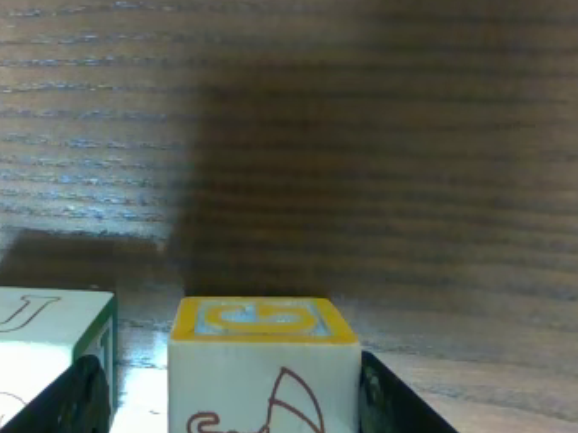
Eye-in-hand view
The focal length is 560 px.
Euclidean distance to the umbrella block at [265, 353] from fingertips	0.018 m
